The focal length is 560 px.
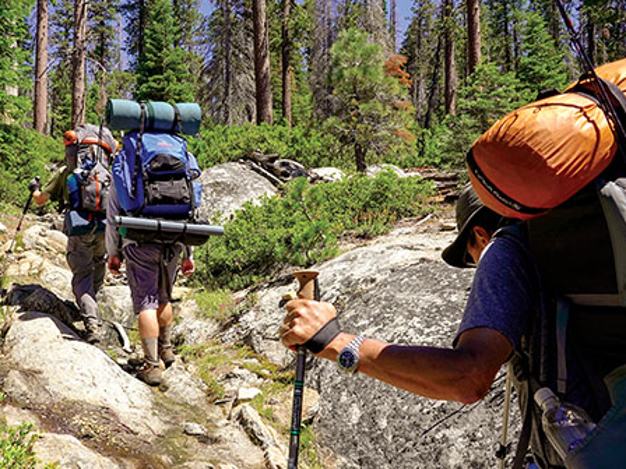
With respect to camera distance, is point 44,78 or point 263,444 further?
point 44,78

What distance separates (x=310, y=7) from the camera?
30007mm

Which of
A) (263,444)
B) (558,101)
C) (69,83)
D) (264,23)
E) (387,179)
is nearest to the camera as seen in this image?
(558,101)

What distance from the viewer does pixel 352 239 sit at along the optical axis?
775 cm

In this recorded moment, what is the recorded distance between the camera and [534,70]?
2264cm

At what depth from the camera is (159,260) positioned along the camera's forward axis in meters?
4.88

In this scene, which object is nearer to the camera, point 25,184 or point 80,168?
point 80,168

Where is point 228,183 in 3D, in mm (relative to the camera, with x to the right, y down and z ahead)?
(-1667, -1002, 10978)

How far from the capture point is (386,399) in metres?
3.95

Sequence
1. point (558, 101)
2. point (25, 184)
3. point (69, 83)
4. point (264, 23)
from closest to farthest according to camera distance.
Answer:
point (558, 101) < point (25, 184) < point (264, 23) < point (69, 83)

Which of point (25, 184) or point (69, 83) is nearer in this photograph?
point (25, 184)

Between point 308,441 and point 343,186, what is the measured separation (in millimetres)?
5457

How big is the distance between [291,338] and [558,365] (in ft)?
2.46

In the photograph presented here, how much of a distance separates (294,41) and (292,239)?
1726cm

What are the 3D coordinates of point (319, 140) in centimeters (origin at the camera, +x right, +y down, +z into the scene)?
(14, -237, 1416)

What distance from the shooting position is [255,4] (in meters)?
15.8

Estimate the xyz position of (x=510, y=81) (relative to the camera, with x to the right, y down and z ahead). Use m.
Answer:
(4.54, -3.53, 13.24)

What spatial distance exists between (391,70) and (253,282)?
47.7 ft

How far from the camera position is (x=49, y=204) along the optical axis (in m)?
11.9

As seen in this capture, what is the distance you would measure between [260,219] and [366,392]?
13.7 ft

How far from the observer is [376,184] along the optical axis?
28.7ft

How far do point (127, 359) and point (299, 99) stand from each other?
1412 inches

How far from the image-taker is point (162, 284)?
4.99 m
